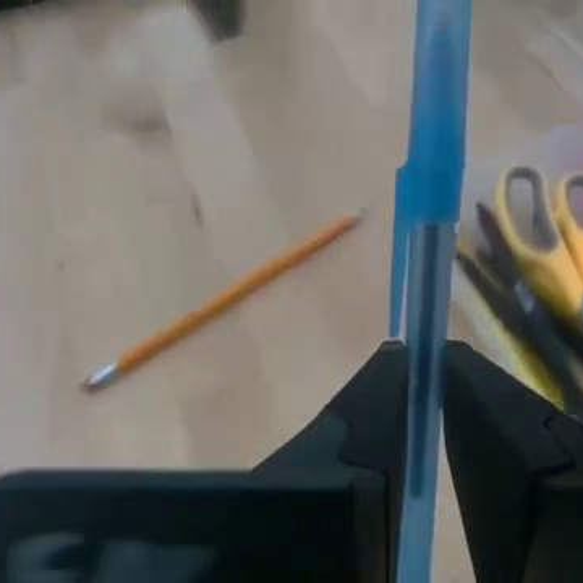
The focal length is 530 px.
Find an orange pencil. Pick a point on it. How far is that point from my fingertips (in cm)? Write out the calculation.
Where the fingertips would meet: pixel (420, 379), depth ≈ 10.9 cm
Orange pencil: pixel (187, 324), depth ≈ 29.5 cm
Ahead = object depth − fingertip depth = 29.5 − 10.9 = 18.6 cm
Right of the fingertips ≈ -11.3 cm
Down from the fingertips ≈ 0.1 cm
Straight-line distance = √(ahead² + right² + down²) = √(18.6² + (-11.3)² + 0.1²) = 21.8 cm
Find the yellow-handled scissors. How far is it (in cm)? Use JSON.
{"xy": [561, 256], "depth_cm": 29.5}
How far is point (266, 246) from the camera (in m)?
0.327
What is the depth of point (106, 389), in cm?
27.9
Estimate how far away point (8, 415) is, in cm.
27.2
